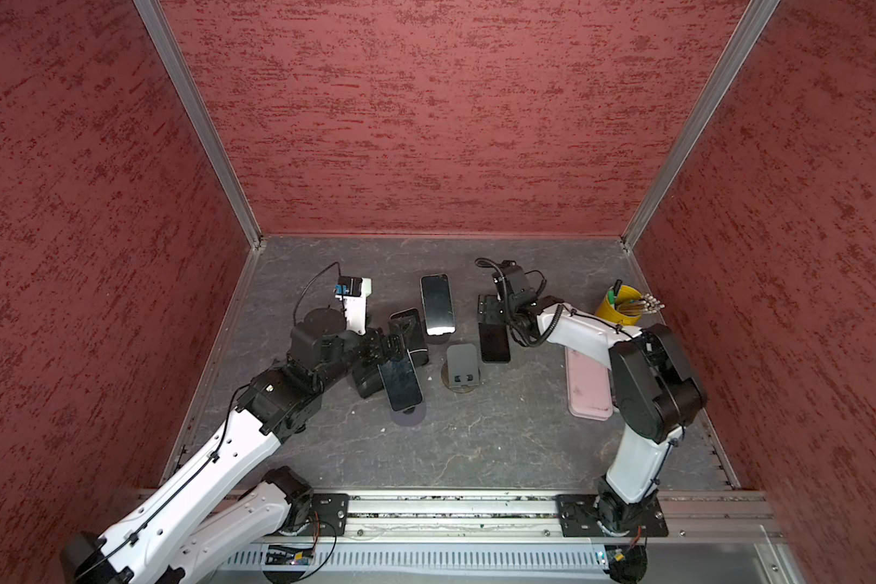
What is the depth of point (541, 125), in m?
0.97
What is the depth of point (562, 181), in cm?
110.6
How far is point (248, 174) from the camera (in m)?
1.09
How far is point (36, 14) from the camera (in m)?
0.56
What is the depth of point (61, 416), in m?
0.60
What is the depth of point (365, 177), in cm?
108.6
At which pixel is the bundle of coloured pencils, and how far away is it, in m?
(647, 304), 0.864 m
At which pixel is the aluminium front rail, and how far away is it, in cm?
(370, 516), 76.6 cm
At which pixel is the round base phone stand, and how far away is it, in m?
(411, 415), 0.879 m
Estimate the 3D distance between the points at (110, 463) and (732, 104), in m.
1.44
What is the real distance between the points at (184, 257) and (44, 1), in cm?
49.4
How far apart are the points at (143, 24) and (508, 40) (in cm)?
73.3
